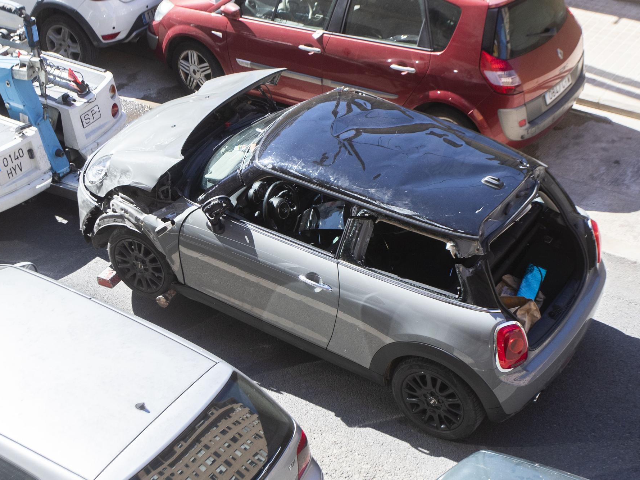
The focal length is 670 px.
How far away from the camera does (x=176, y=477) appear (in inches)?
109

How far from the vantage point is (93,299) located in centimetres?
372

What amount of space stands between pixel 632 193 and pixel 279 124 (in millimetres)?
3657

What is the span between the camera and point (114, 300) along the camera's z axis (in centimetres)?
531

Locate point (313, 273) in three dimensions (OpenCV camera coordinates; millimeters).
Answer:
(-40, 205, 4059)

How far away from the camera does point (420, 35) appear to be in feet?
20.2

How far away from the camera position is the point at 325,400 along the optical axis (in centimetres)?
449

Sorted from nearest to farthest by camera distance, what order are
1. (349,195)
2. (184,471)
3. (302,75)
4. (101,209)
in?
1. (184,471)
2. (349,195)
3. (101,209)
4. (302,75)

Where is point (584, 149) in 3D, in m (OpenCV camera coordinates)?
(2.72, -0.93, 6.90)

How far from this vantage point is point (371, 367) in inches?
163

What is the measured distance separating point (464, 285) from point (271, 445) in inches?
53.8

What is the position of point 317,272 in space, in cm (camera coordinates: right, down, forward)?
(-1, 20, 404)

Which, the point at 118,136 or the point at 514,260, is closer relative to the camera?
the point at 514,260

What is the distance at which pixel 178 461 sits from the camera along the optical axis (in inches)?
111

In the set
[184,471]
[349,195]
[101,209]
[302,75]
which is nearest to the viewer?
[184,471]

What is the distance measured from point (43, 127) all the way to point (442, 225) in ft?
12.9

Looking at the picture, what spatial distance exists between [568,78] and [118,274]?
4558 millimetres

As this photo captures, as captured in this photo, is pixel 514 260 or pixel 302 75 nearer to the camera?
pixel 514 260

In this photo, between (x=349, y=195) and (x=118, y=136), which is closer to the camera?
(x=349, y=195)

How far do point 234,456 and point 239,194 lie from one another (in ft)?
6.36

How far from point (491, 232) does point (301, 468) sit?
1.58 m

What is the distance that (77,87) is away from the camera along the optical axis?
6.20 m

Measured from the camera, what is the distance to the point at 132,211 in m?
4.66
